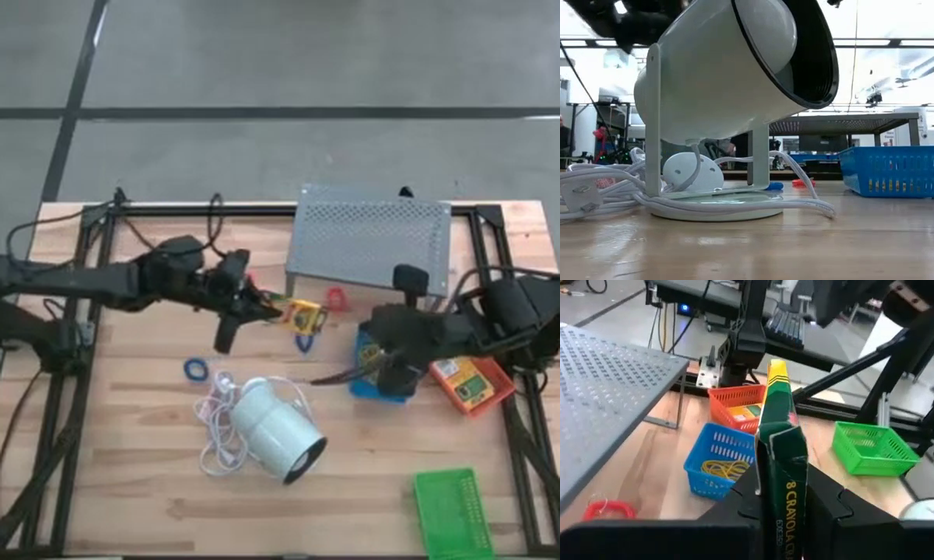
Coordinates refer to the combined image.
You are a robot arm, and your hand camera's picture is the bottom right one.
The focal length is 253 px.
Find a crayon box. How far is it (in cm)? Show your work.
Location: (783, 455)
Endpoints: (756, 460), (807, 460)
Size in pixels = 807 - 756 = 51 px
Actual size: about 1.3 cm
Depth = focal length * actual size / size in pixels = 253 * 1.3 / 51 = 6.4 cm
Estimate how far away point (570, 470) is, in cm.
18.6
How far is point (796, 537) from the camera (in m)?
0.07
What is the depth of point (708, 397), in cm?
58.3
